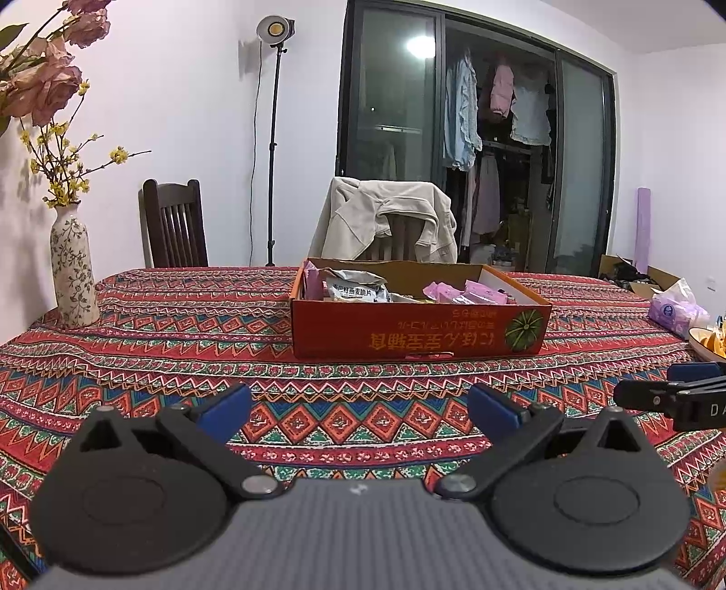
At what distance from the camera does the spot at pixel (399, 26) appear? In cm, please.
171.3 cm

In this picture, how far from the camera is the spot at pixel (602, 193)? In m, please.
2.209 m

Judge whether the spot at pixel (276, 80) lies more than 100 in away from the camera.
no

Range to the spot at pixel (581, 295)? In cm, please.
69.6 cm

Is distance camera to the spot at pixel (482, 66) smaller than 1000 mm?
no

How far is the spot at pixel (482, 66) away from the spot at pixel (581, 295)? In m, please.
2.691 m

